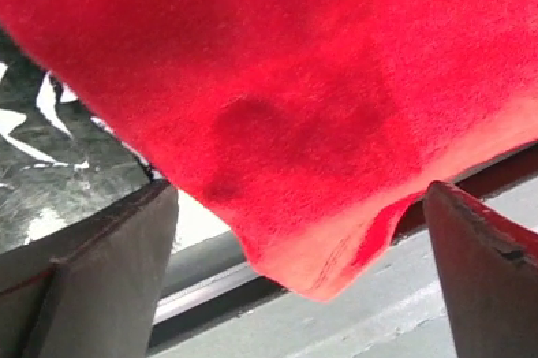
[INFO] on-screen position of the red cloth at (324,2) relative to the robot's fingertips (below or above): above
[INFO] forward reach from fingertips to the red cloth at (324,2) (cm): 2.1
